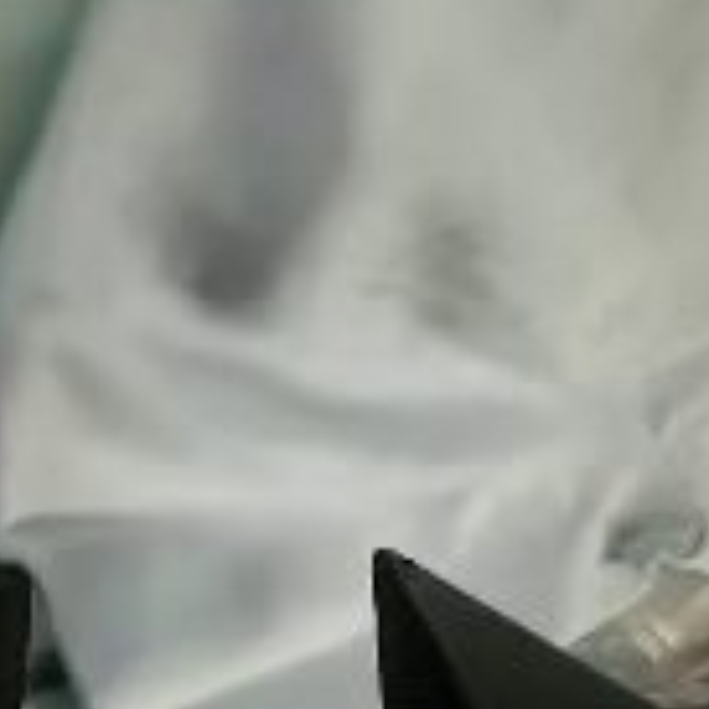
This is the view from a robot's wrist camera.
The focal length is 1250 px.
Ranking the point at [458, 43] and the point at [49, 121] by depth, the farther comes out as the point at [458, 43].
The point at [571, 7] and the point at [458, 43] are 0.019 m apart.
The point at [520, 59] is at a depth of 0.173 m.
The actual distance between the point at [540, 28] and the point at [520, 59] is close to 0.005 m.
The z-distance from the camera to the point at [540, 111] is 0.185 m.
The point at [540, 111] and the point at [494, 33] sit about 0.022 m from each other.
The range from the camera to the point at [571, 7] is 0.172 m.
